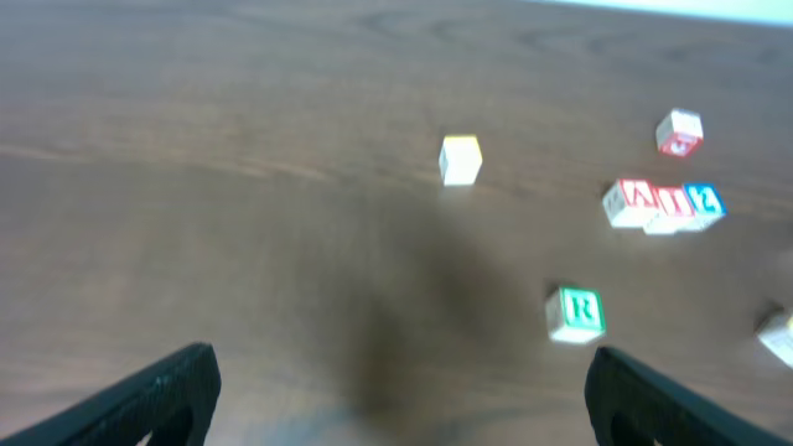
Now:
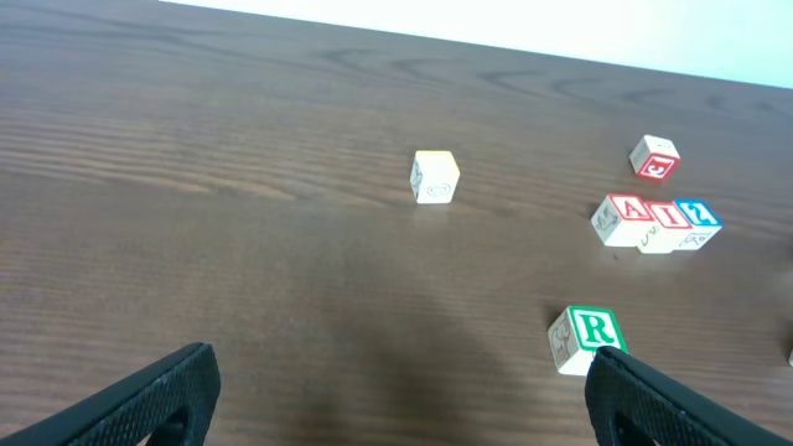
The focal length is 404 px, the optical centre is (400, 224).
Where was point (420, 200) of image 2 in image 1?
[447, 182]
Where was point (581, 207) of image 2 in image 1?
[596, 186]
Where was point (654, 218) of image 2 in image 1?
[660, 205]
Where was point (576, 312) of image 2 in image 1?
[567, 294]
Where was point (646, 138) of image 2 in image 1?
[673, 114]
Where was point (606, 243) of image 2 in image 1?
[613, 223]
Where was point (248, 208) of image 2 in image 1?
[299, 191]
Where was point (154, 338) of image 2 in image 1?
[237, 303]
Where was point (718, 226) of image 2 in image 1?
[721, 213]
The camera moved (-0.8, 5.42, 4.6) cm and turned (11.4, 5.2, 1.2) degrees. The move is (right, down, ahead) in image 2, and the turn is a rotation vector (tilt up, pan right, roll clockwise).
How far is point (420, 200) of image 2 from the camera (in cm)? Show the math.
Match in image 1: (447, 182)
Lens distortion: small
Without the rotation = (447, 182) rotated by (-11.4, -5.2, -1.2) degrees = (410, 262)
Shift in y = 262 - 200 = 62 px
Pixels from centre = 262 - 224 = 38 px
Depth = (focal length * move down - pixels from centre * move ahead) / shift = (404 * 5.42 - 38 * 4.6) / 62 = (2189.68 - 174.8) / 62 = 2014.88 / 62 = 32.5 cm
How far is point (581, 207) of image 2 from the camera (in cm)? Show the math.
Match in image 1: (596, 186)
Lens distortion: small
Without the rotation = (596, 186) rotated by (-11.4, -5.2, -1.2) degrees = (552, 263)
Shift in y = 263 - 207 = 56 px
Pixels from centre = 263 - 224 = 39 px
Depth = (focal length * move down - pixels from centre * move ahead) / shift = (404 * 5.42 - 39 * 4.6) / 56 = (2189.68 - 179.4) / 56 = 2010.28 / 56 = 35.9 cm
